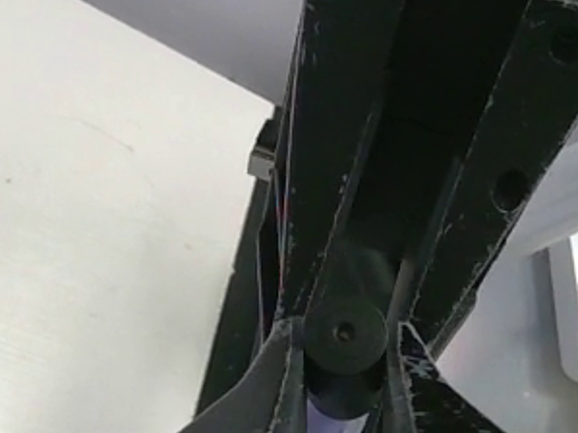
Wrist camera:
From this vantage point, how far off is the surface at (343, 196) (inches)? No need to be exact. Around 7 in.
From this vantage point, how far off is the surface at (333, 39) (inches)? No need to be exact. Around 6 in.
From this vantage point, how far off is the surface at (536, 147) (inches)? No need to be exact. Around 6 in.
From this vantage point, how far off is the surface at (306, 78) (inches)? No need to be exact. Around 7 in.
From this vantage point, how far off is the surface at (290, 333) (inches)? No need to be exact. Around 5 in.
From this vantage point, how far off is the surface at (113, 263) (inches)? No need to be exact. Around 23 in.
